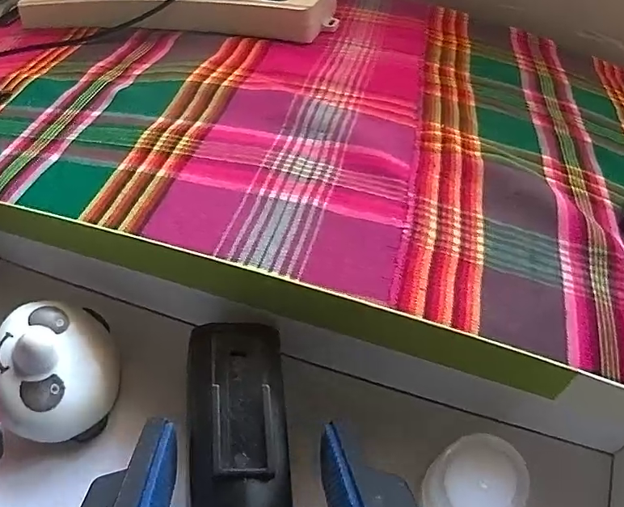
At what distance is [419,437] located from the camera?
0.136 metres

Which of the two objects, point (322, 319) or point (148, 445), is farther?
point (322, 319)

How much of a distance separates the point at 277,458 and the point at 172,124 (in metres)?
0.179

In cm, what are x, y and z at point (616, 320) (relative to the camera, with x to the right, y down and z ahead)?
(12.5, 2.3, 17.3)

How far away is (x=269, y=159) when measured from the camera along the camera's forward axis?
0.217 metres

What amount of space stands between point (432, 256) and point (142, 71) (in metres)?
0.205

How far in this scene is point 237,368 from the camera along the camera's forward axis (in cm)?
12.4

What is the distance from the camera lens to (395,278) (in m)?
0.178

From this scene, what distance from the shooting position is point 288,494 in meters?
0.108

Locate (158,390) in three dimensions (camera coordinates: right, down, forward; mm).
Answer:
(-46, 41, 140)

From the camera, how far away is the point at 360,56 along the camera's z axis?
0.300 meters

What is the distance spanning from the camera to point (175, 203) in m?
0.196

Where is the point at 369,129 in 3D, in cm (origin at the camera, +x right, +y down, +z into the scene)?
(2.9, -6.1, 23.9)

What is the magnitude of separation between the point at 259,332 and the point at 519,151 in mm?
182

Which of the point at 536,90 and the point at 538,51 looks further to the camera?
the point at 538,51

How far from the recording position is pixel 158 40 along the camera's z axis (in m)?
0.309

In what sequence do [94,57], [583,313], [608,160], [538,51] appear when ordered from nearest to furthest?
[583,313] < [608,160] < [94,57] < [538,51]

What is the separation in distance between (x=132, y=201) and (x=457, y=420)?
149 millimetres

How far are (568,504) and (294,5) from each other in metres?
0.301

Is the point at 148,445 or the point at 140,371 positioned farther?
the point at 140,371

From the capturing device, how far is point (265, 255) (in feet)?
0.591

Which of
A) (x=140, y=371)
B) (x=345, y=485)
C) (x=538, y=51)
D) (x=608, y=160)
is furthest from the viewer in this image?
(x=538, y=51)

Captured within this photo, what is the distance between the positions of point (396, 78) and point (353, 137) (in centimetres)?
7.6
